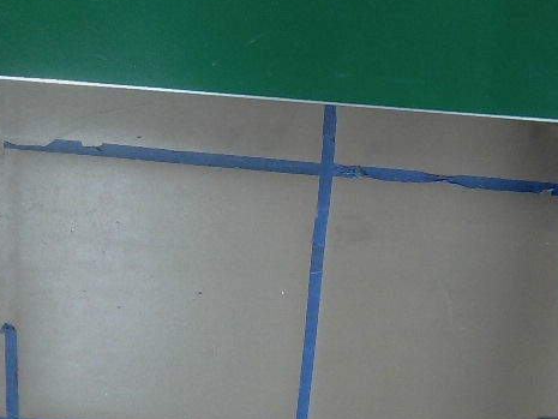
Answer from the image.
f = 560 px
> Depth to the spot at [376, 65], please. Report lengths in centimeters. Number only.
35.6
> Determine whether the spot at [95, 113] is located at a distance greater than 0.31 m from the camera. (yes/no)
yes
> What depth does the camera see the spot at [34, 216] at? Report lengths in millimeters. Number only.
460
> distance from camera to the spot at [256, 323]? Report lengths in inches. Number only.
18.3
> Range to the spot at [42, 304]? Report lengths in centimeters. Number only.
47.1
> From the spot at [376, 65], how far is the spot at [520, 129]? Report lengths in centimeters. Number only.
15.0
